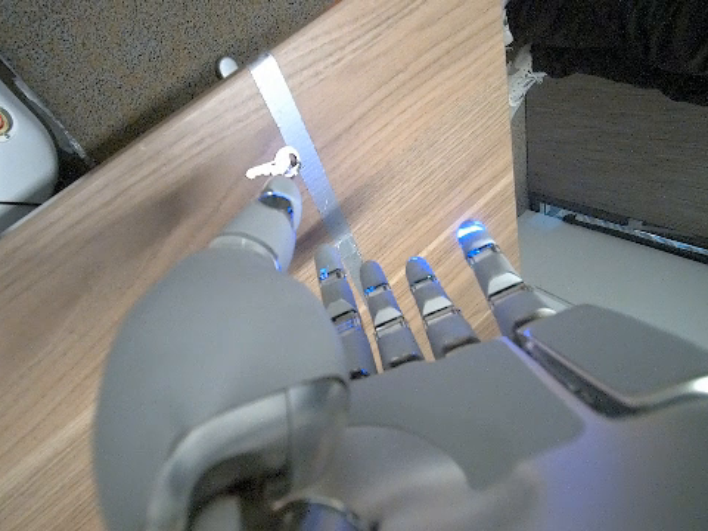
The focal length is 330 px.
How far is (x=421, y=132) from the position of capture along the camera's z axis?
30.0 centimetres

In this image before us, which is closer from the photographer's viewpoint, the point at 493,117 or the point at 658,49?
the point at 493,117

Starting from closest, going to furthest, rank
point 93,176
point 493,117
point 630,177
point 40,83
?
point 93,176, point 493,117, point 40,83, point 630,177

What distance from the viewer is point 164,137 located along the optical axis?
196 millimetres

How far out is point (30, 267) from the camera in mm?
180

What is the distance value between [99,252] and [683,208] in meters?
1.891

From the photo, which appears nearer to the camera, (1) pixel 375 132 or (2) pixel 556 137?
(1) pixel 375 132

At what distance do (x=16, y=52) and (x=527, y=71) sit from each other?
134.9 centimetres

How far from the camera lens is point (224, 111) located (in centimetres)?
20.9

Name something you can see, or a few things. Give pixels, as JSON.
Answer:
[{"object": "key", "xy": [273, 167]}]

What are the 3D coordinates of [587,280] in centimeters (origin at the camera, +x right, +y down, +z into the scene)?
(108.5, 7.1, 159.0)

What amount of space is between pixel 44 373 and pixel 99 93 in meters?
0.904

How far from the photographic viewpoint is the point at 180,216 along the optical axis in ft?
0.706

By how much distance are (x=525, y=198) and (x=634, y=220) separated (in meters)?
0.546

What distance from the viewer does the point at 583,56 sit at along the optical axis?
879 mm

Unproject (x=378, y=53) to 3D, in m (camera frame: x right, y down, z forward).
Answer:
(0.017, -0.145, 0.253)

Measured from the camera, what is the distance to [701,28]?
1.984 ft

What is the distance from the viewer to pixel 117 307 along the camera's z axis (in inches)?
8.35
